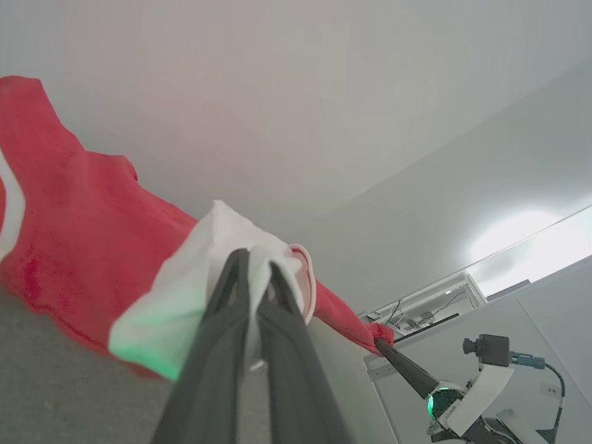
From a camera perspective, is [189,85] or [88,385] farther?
[189,85]

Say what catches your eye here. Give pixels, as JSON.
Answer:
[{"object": "garment", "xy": [72, 239]}]

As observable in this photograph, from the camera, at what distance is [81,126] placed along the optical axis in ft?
1.220

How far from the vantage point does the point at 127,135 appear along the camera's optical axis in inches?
15.84

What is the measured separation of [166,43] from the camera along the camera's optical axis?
1.099 ft

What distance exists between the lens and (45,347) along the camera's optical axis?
0.567 ft

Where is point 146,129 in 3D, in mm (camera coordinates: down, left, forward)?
(-113, 182, 405)

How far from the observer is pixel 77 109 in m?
0.355

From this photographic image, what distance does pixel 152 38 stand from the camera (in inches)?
12.86

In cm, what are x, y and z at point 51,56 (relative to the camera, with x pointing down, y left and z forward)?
(-16.1, 23.7, 30.5)

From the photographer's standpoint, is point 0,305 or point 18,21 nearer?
point 0,305

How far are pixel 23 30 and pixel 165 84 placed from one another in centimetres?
13.8

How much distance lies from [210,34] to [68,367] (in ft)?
1.048

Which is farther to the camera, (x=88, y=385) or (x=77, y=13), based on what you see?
(x=77, y=13)

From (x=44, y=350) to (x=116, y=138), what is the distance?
297 mm

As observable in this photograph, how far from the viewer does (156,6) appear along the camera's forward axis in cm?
30.5

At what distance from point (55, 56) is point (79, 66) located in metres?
0.022

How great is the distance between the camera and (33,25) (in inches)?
10.98
